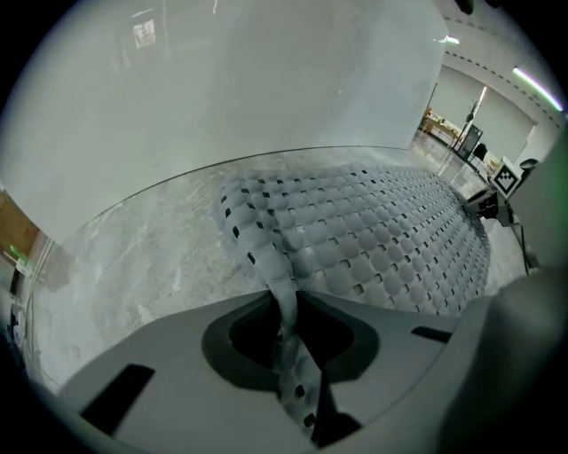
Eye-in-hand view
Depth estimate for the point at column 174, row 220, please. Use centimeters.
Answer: 16.6
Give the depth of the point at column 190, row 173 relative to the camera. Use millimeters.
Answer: 220
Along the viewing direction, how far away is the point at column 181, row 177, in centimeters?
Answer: 21.3
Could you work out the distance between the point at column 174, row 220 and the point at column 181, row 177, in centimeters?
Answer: 10.3
